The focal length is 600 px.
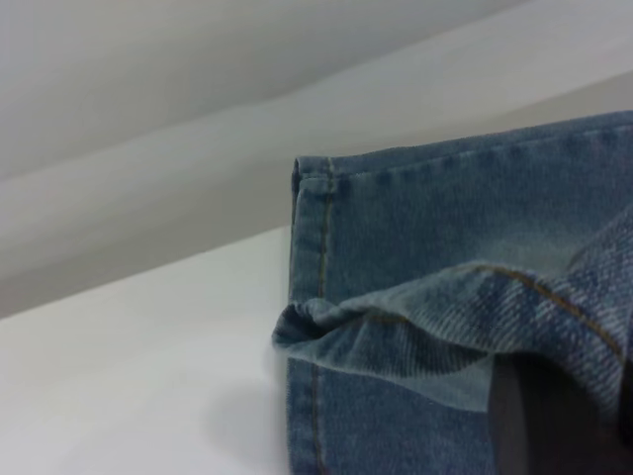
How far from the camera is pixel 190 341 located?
0.976ft

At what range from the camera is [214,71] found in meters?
0.313

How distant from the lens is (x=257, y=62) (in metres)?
0.316

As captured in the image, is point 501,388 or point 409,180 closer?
point 501,388

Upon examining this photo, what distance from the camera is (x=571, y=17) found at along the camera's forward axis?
1.154 feet

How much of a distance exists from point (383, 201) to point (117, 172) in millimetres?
143

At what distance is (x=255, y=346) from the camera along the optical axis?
29.7 centimetres

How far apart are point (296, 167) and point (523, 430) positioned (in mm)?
257

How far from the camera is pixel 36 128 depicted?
30.5 centimetres

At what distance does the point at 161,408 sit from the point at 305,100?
0.174 metres

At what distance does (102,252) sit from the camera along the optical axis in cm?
32.6

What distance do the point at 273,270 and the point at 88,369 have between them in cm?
10.0

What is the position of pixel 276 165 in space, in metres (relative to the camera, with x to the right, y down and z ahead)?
(-0.027, -0.046, 0.354)

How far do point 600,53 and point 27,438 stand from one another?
376mm

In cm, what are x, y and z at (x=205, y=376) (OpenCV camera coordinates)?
(-5.6, 6.3, 29.1)

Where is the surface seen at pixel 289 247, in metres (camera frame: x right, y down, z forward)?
(-0.018, 0.002, 0.319)

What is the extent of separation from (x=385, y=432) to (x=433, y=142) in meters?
0.170

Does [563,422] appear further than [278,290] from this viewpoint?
No

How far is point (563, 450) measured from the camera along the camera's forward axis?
83mm

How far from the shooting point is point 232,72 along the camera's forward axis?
12.41 inches
